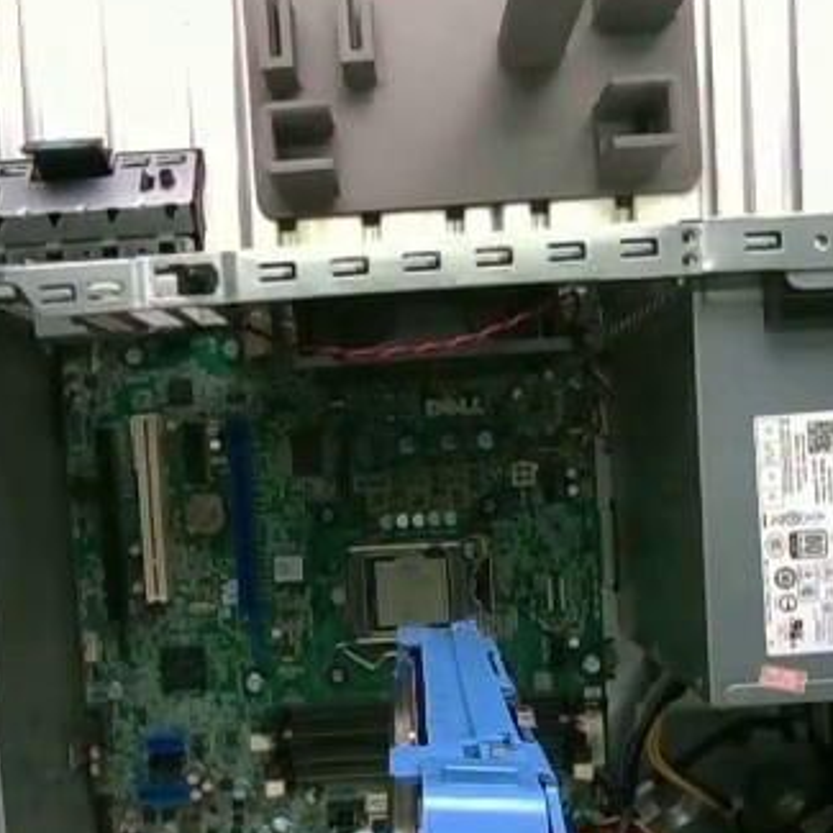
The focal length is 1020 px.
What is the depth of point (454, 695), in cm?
21.5
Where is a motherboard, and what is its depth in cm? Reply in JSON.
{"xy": [278, 511], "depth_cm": 46.9}
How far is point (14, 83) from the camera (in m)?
0.480
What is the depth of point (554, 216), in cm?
47.4
